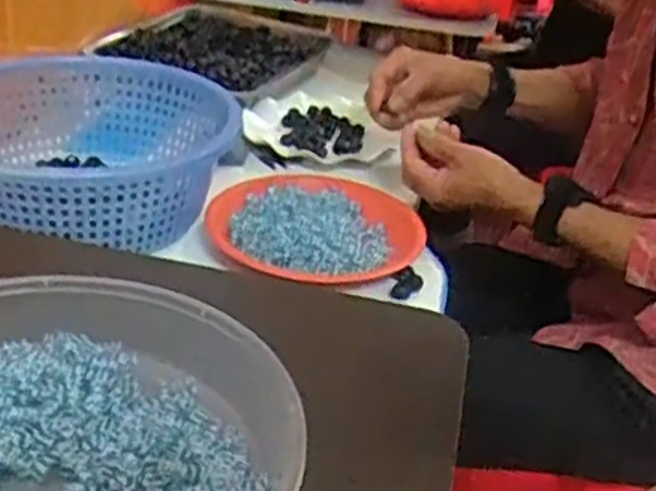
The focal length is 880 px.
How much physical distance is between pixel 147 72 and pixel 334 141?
0.791 ft

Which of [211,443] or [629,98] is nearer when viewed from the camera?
[211,443]

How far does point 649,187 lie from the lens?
2.758 ft

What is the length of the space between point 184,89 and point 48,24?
2.351 feet

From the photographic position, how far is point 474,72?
0.969m

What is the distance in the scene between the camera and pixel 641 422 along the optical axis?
0.780 m

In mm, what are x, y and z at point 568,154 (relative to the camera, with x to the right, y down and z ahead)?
(308, -116, 1135)

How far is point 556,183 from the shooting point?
3.035 feet

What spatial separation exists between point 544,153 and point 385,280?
45.7 centimetres

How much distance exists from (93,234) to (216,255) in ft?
0.349

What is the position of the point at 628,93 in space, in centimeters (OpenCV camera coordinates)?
(28.2, -14.3, 83.2)

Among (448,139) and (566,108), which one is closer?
(448,139)

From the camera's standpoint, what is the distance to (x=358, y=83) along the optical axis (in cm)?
129.9

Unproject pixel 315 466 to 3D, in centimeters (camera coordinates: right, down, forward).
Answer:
(-1.0, 17.6, 71.0)

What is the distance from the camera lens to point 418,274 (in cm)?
77.5

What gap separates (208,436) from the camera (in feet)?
1.367

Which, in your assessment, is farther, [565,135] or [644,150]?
[565,135]

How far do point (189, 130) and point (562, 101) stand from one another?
1.401 ft

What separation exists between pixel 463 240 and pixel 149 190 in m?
0.444

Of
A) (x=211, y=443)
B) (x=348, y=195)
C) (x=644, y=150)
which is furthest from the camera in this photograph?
(x=348, y=195)

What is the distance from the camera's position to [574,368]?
2.678ft

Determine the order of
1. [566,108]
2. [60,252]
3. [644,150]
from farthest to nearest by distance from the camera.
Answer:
1. [566,108]
2. [644,150]
3. [60,252]

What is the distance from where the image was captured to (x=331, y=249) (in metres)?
0.765
